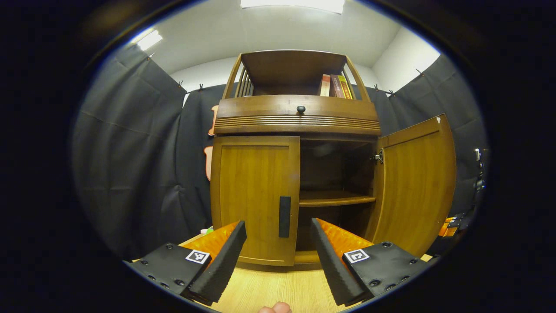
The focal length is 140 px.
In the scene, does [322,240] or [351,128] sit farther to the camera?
[351,128]

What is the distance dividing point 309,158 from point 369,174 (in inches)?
13.83

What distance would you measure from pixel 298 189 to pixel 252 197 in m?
0.135

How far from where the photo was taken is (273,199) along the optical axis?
1.257ft

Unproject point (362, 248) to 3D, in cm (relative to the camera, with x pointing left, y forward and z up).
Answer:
(-6.6, 7.0, -7.8)

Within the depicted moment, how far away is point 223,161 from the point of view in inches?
16.05

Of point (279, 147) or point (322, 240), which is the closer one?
point (322, 240)

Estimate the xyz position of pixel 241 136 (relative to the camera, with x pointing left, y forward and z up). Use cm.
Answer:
(10.8, 40.8, 7.9)

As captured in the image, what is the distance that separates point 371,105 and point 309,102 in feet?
0.782

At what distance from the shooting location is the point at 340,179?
0.692 metres

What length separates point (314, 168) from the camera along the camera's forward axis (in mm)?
718

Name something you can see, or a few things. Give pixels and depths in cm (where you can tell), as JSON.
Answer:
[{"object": "pale wooden tabletop", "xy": [269, 289]}, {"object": "small round knob", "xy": [300, 109], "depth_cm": 38.0}]

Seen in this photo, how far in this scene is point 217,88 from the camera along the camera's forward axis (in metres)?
1.050

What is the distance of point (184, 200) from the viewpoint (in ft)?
2.770

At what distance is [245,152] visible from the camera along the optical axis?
405mm

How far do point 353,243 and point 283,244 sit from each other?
1.158ft

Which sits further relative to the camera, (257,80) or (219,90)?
(219,90)

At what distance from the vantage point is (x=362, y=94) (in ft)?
1.392
